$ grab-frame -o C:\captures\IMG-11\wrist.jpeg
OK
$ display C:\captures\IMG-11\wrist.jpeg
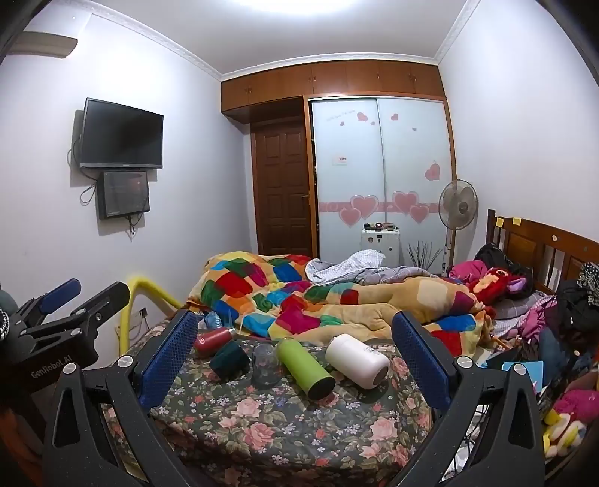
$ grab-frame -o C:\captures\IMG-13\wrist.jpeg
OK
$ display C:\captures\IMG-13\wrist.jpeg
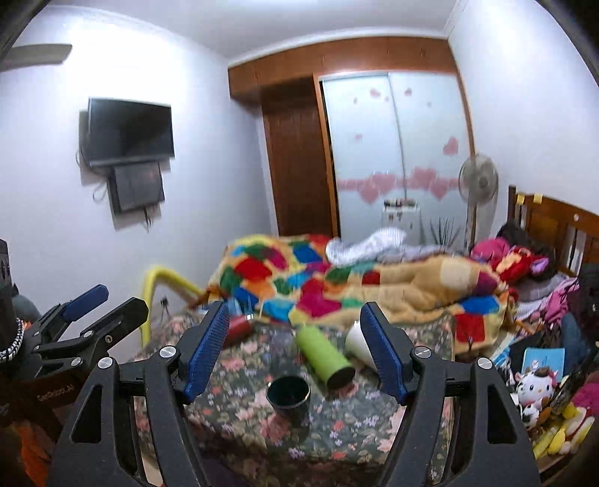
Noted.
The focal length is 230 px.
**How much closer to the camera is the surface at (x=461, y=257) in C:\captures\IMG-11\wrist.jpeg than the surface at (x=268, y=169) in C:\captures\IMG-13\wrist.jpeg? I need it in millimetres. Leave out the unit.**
1195

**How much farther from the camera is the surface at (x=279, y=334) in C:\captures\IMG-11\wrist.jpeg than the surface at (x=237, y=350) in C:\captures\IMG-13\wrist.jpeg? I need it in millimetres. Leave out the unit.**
226

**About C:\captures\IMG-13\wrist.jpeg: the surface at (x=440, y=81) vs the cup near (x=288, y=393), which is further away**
surface at (x=440, y=81)

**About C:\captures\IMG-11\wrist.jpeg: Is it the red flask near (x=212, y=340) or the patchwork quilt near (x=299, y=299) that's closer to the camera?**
red flask

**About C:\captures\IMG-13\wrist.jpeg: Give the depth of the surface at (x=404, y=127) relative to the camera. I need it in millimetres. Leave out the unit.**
1839

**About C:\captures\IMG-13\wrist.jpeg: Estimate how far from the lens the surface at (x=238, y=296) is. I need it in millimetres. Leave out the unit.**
948

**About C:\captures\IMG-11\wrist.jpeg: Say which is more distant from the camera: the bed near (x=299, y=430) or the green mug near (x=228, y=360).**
green mug

